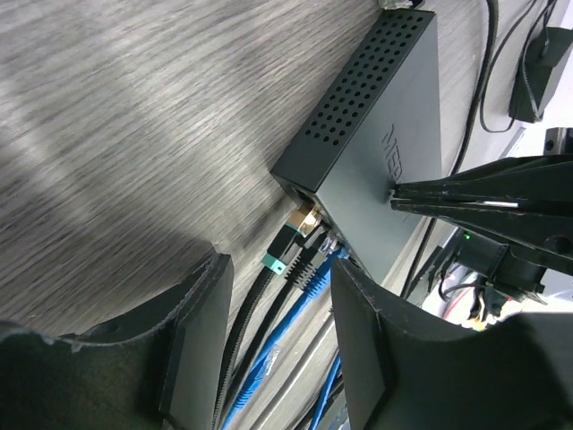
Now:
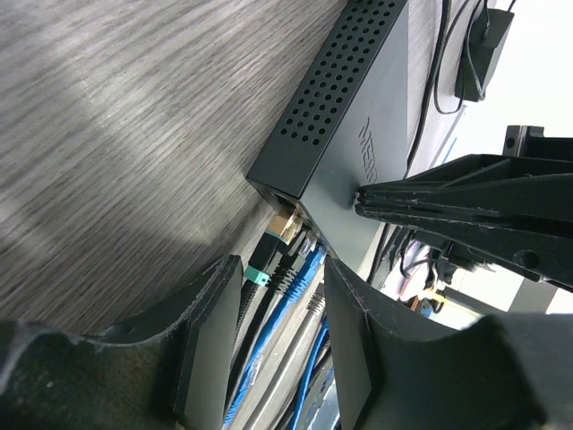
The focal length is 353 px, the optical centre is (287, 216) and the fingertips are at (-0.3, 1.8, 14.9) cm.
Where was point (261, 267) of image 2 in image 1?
[278, 255]
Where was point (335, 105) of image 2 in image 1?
[357, 109]
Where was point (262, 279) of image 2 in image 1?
[278, 267]
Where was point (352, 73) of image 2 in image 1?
[375, 81]
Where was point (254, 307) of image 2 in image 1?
[271, 297]
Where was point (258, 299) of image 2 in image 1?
[274, 289]
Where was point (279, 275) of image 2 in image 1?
[297, 269]
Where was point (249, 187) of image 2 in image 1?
[273, 181]
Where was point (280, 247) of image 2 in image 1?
[297, 239]
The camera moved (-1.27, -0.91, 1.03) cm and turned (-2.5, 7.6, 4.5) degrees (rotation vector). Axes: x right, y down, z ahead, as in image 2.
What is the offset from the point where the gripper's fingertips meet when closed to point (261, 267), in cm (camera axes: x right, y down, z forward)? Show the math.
Same point in image 1: (278, 255)
Lens distortion: small
Corrected for the turn = (278, 255) rotated by (2.5, -7.6, -4.5) degrees = (233, 242)
Disparity in x = 233 − 261 = -28 px
Pixels from centre = 233 − 287 = -54 px
Depth = (focal length × move right − pixels from centre × move ahead) / disparity = (353 × (-1.27) − (-54) × 1.03) / (-28) = (-448.31 − (-55.62)) / (-28) = -392.69 / (-28) = 14.0 cm
Right of the camera = (x − centre x) × depth / focal length = (261 − 287) × 14.0 / 353 = -1.0 cm
Down from the camera = (y − centre y) × depth / focal length = (267 − 216) × 14.0 / 353 = 2.0 cm
From the fingertips = (right, down, depth) − fingertips = (-1.0, 2.0, 14.0) − (-0.3, 1.8, 14.9) = (-0.7, 0.2, -0.9) cm
Between the fingers? yes
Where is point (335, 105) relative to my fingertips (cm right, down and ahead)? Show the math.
Same point in image 1: (357, 109)
Lens distortion: small
Corrected for the turn = (357, 109) rotated by (2.5, -7.6, -4.5) degrees = (301, 90)
Disparity in x = 301 − 335 = -34 px
Pixels from centre = 301 − 287 = 14 px
Depth = (focal length × move right − pixels from centre × move ahead) / disparity = (353 × (-1.27) − 14 × 1.03) / (-34) = (-448.31 − 14.42) / (-34) = -462.73 / (-34) = 13.6 cm
Right of the camera = (x − centre x) × depth / focal length = (335 − 287) × 13.6 / 353 = 1.8 cm
Down from the camera = (y − centre y) × depth / focal length = (105 − 216) × 13.6 / 353 = -4.3 cm
From the fingertips = (right, down, depth) − fingertips = (1.8, -4.3, 13.6) − (-0.3, 1.8, 14.9) = (2.1, -6.1, -1.3) cm
Between the fingers? no
